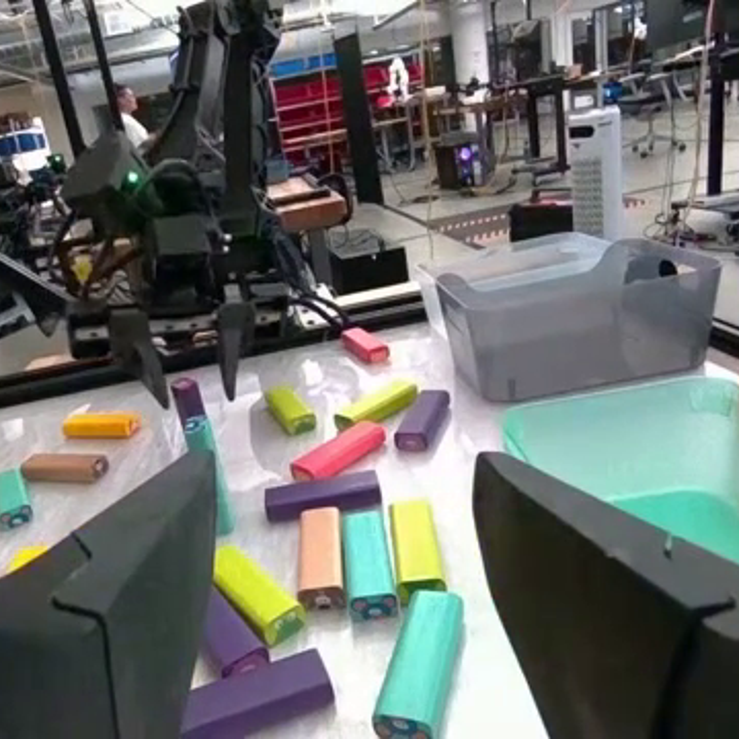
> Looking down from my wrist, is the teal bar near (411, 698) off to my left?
No
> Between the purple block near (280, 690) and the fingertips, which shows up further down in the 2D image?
The purple block near (280, 690)
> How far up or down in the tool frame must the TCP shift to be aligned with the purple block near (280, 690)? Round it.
Down 18 centimetres
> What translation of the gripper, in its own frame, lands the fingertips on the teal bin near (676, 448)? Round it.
Right 22 centimetres, down 12 centimetres and forward 25 centimetres
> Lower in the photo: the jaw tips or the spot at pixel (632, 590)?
The spot at pixel (632, 590)
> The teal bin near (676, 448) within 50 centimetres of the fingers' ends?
Yes
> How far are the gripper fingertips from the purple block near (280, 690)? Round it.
About 22 centimetres
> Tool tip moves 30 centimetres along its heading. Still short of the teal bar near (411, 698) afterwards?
No
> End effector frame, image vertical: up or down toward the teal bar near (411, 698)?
Down
